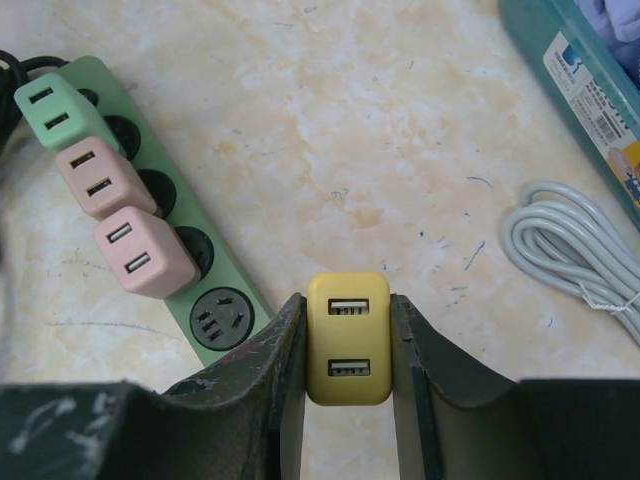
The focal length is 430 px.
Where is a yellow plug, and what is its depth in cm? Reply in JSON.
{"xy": [349, 360], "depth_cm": 12.8}
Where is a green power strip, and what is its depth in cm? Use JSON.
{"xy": [87, 74], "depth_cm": 28.0}
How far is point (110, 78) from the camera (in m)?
0.28
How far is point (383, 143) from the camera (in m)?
0.31
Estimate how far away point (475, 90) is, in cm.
32.5
